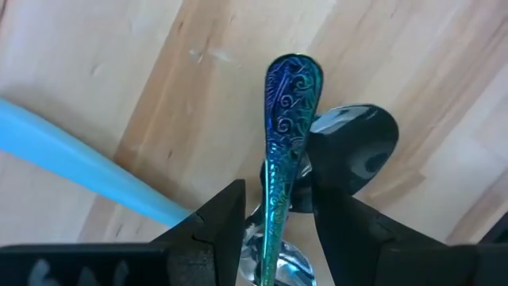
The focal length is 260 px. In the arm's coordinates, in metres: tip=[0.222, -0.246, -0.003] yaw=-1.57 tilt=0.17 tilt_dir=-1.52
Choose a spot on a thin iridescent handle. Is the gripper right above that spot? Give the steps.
Thin iridescent handle: at (294, 83)
Going straight down, the gripper lands at: (280, 190)
Gap right in the image ≈ 0.001 m
Gap up in the image ≈ 0.046 m
Image right, in the arm's axes = (cos(yaw), sin(yaw)) = (cos(-1.57), sin(-1.57)) = (0.001, -1.000)
Image up, in the arm's axes = (-sin(yaw), cos(yaw)) = (1.000, 0.001)
Move = gap right · image right + gap up · image up = 0.001 · (0.001, -1.000) + 0.046 · (1.000, 0.001) = (0.046, -0.001) m
Target = tip + move = (0.222, -0.246) + (0.046, -0.001) = (0.268, -0.247) m
Length of the move = √(0.046² + (-0.001)²) = 0.046 m
Lined up (within 0.02 m)? 0.046 ≥ 0.02, so no
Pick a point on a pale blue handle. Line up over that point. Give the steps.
Pale blue handle: at (37, 142)
Going straight down, the gripper lands at: (280, 190)
Gap right in the image ≈ -0.086 m
Gap up in the image ≈ 0.027 m
Image right, in the arm's axes = (cos(yaw), sin(yaw)) = (cos(-1.57), sin(-1.57)) = (0.001, -1.000)
Image up, in the arm's axes = (-sin(yaw), cos(yaw)) = (1.000, 0.001)
Move = gap right · image right + gap up · image up = -0.086 · (0.001, -1.000) + 0.027 · (1.000, 0.001) = (0.027, 0.086) m
Target = tip + move = (0.222, -0.246) + (0.027, 0.086) = (0.249, -0.160) m
Length of the move = √(0.027² + 0.086²) = 0.090 m
Lined up before moving (within 0.02 m)? 0.090 ≥ 0.02, so no
